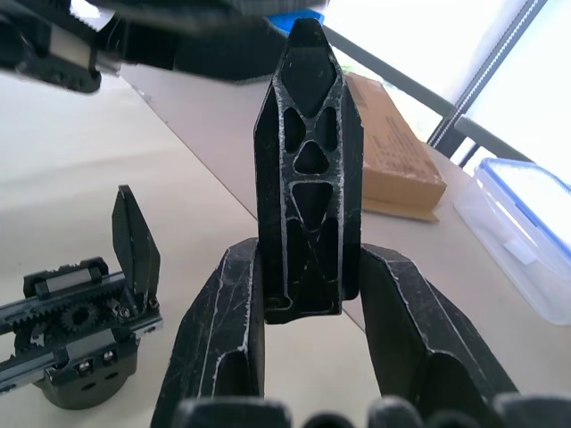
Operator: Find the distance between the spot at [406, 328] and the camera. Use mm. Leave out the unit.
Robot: 63
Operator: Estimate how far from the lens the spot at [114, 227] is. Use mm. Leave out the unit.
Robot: 150
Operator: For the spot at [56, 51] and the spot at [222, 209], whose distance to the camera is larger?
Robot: spot at [222, 209]
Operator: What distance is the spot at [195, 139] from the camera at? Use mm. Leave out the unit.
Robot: 398
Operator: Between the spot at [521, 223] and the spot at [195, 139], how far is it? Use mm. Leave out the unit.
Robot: 381
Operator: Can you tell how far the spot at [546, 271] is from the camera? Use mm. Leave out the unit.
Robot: 369
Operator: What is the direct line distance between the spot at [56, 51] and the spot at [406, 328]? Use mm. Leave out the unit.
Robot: 118
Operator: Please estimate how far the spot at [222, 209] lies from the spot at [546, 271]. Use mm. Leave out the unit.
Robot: 345
